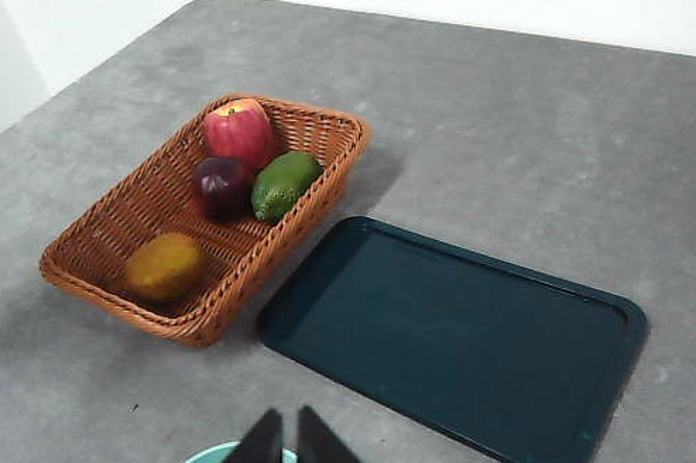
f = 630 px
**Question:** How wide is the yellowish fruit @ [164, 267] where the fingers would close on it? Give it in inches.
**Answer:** about 2.8 inches

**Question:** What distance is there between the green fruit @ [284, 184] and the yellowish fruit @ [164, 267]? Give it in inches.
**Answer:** about 5.1 inches

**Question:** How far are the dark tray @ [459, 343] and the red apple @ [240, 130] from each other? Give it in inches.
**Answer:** about 11.5 inches

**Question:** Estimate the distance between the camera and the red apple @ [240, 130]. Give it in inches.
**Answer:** about 24.3 inches

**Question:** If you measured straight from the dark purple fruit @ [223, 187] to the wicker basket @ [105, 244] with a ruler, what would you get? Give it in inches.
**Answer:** about 5.0 inches

